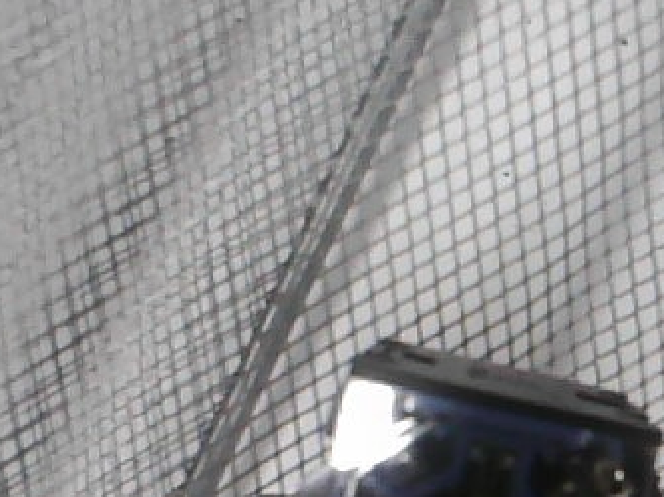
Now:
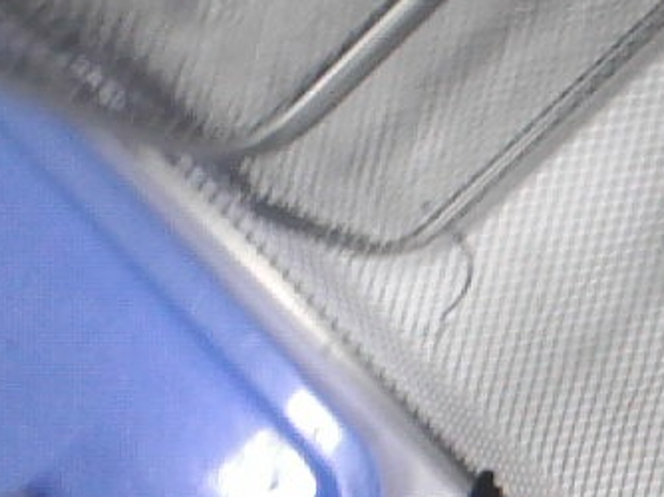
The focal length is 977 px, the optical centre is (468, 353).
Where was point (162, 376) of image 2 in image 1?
out of view
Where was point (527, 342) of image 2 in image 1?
out of view
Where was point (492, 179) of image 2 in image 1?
out of view
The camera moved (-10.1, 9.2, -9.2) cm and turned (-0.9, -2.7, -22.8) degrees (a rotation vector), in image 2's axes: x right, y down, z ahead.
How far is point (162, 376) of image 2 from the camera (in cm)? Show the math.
In image 1: out of view, so can't triangulate
Depth by eye ≈ 32.5 cm
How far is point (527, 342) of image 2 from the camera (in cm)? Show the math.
In image 1: out of view, so can't triangulate
Depth by eye ≈ 32.3 cm
